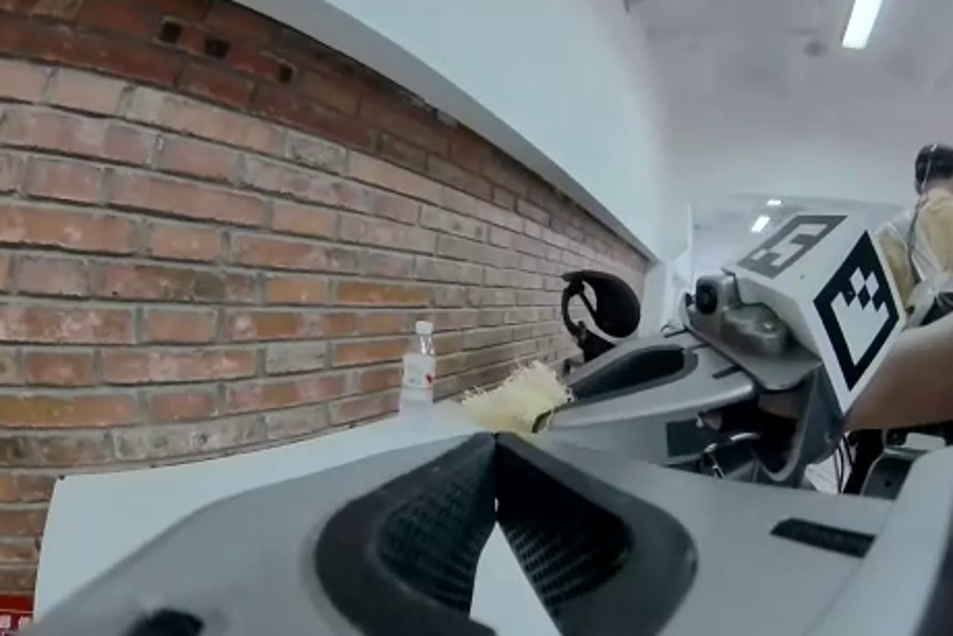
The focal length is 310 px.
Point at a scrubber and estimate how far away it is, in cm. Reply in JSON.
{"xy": [518, 400], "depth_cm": 14.8}
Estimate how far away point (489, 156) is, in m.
0.840
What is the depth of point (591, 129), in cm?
105.4
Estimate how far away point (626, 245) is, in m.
2.084
